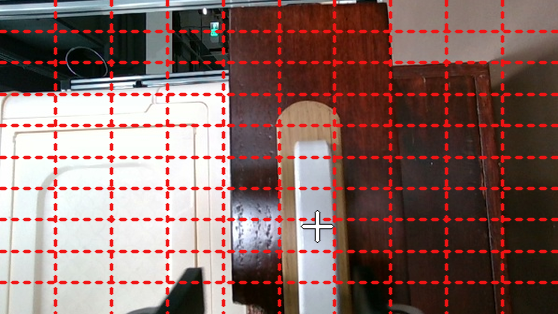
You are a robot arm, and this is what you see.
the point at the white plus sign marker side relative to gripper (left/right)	right
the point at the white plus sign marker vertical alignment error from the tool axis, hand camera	3.0 cm up
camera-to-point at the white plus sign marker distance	12.7 cm
